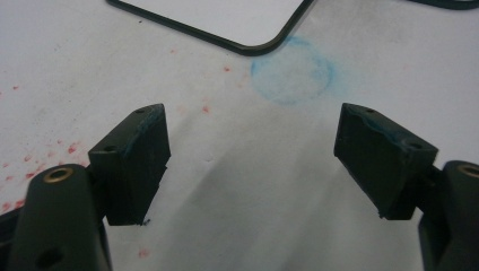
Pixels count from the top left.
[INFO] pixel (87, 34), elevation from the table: 0 centimetres.
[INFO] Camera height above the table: 11 centimetres.
